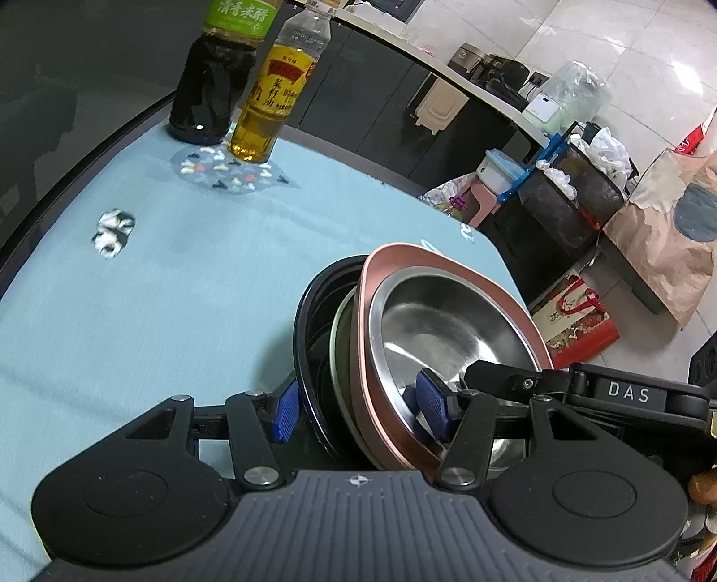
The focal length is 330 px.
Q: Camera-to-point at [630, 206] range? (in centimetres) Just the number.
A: 83.3
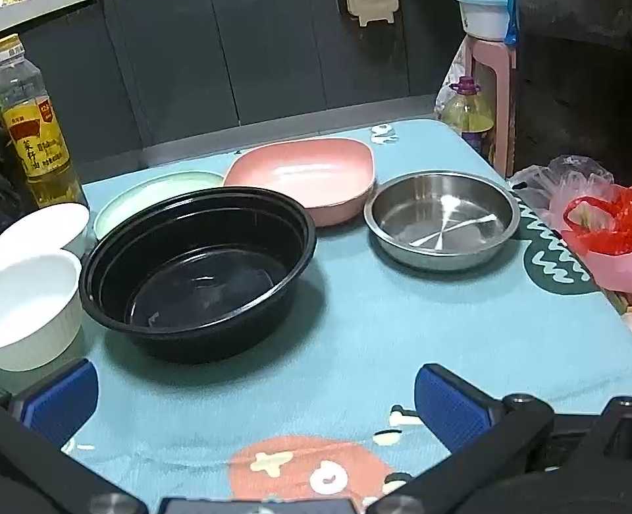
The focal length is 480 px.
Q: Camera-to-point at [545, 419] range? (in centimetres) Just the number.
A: 8.0
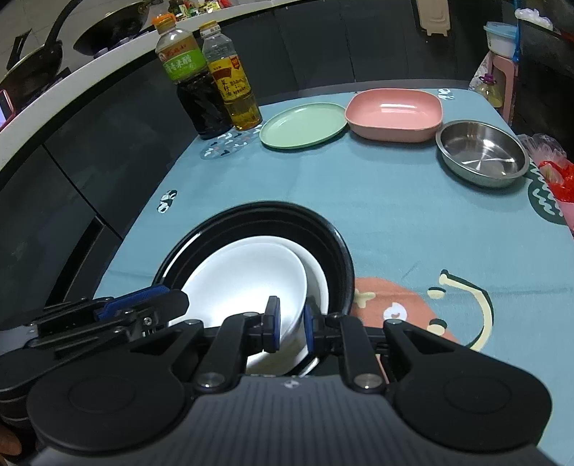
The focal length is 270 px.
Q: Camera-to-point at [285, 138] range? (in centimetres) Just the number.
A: 39.2
